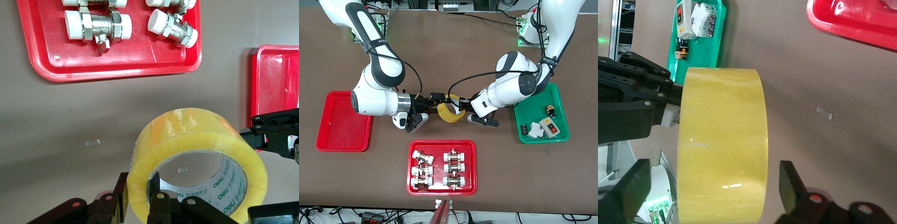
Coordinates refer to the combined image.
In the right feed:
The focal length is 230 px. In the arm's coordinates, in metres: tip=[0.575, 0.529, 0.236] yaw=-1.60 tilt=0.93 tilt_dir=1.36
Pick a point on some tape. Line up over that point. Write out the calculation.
Tape: pixel (723, 135)
Where the gripper would land: (867, 127)
Error right in the picture: about 0.029 m, after correcting for the viewing angle (in raw pixels, the point is left of the landing spot)
Error up in the picture: about 0.029 m, after correcting for the viewing angle (in raw pixels, the point is below the landing spot)
Picture right, in the arm's axes = (cos(yaw), sin(yaw)) = (cos(-1.60), sin(-1.60)) = (-0.029, -1.000)
Picture up, in the arm's axes = (-sin(yaw), cos(yaw)) = (1.000, -0.029)
Move = error right * picture right + error up * picture up = 0.029 * (-0.029, -1.000) + 0.029 * (1.000, -0.029) = (0.028, -0.030) m
Goal = tip + move = (0.575, 0.529) + (0.028, -0.030) = (0.603, 0.499) m
Distance to move = sqrt(0.028^2 + (-0.030)^2) = 0.041 m
Lined up before the move (within 0.02 m)? 0.041 >= 0.02, so no
